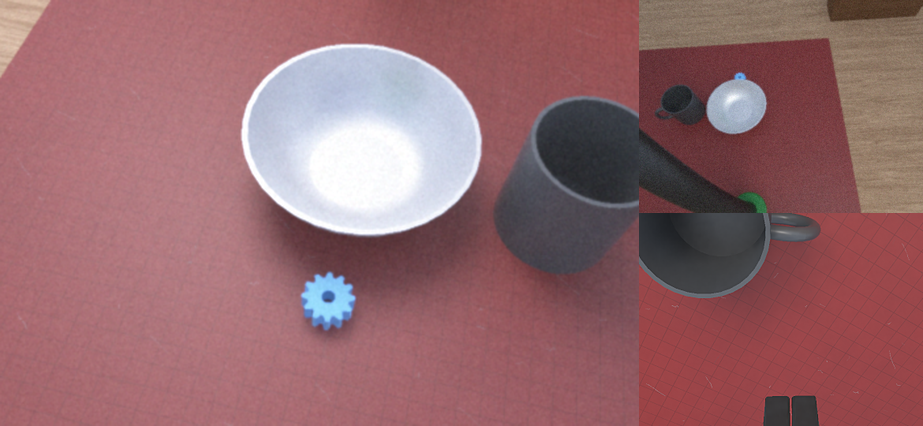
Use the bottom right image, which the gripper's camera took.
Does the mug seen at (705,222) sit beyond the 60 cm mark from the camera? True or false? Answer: False
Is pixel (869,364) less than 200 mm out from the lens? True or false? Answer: False
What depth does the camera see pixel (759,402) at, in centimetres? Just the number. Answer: 40
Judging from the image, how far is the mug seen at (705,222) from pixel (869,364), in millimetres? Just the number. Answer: 217
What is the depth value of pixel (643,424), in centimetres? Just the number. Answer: 41
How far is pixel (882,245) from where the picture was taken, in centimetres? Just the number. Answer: 33
